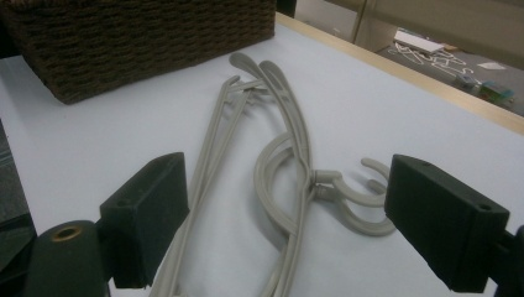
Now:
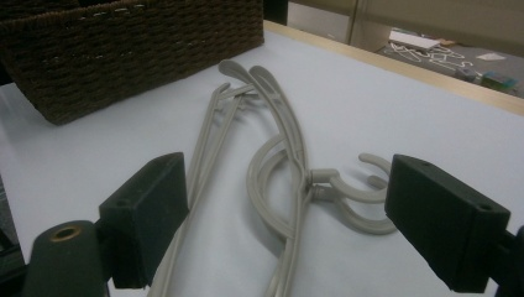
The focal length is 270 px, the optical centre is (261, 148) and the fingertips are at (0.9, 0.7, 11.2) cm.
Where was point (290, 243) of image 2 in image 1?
[292, 239]
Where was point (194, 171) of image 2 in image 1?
[204, 162]
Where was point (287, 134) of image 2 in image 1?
[294, 132]
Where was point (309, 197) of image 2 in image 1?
[312, 196]
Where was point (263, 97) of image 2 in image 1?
[272, 93]
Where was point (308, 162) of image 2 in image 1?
[312, 162]
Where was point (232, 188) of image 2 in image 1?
[239, 182]
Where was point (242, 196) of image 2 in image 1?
[248, 189]
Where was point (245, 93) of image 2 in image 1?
[254, 87]
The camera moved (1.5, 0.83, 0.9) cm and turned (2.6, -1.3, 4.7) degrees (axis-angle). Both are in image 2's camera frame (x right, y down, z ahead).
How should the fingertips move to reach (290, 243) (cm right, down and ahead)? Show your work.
In image 1: (292, 239)
Lens distortion: small
Corrected for the turn = (292, 239) rotated by (-2.6, 1.3, -4.7) degrees = (307, 250)
Shift in x = 307 - 290 = 17 px
Pixels from centre = 307 - 261 = 46 px
Depth = (focal length * move right - pixels from centre * move ahead) / shift = (270 * 1.5 - 46 * 0.9) / 17 = (405 - 41.4) / 17 = 363.6 / 17 = 21.4 cm
Right of the camera = (x - centre x) * depth / focal length = (290 - 261) * 21.4 / 270 = 2.3 cm
Down from the camera = (y - centre y) * depth / focal length = (243 - 148) * 21.4 / 270 = 7.5 cm
From the fingertips = (right, down, depth) - fingertips = (2.3, 7.5, 21.4) - (0.9, 0.7, 11.2) = (1.4, 6.8, 10.2) cm
If I closed now, would that point be between the fingertips? no
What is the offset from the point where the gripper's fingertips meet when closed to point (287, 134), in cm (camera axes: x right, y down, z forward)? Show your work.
In image 1: (294, 132)
Lens distortion: small
Corrected for the turn = (294, 132) rotated by (-2.6, 1.3, -4.7) degrees = (299, 141)
Shift in x = 299 - 287 = 12 px
Pixels from centre = 299 - 261 = 38 px
Depth = (focal length * move right - pixels from centre * move ahead) / shift = (270 * 1.5 - 38 * 0.9) / 12 = (405 - 34.2) / 12 = 370.8 / 12 = 30.9 cm
Right of the camera = (x - centre x) * depth / focal length = (287 - 261) * 30.9 / 270 = 3.0 cm
Down from the camera = (y - centre y) * depth / focal length = (134 - 148) * 30.9 / 270 = -1.6 cm
From the fingertips = (right, down, depth) - fingertips = (3.0, -1.6, 30.9) - (0.9, 0.7, 11.2) = (2.1, -2.3, 19.7) cm
If I closed now, would that point be between the fingertips? no
